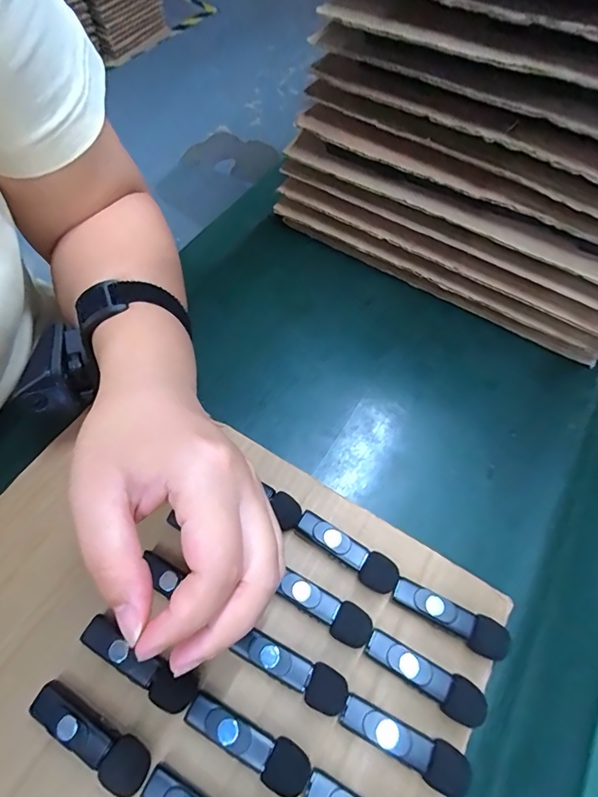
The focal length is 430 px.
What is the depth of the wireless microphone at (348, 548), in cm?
25.6
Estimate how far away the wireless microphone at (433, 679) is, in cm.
22.6
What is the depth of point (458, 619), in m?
0.233
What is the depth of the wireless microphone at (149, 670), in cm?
22.3
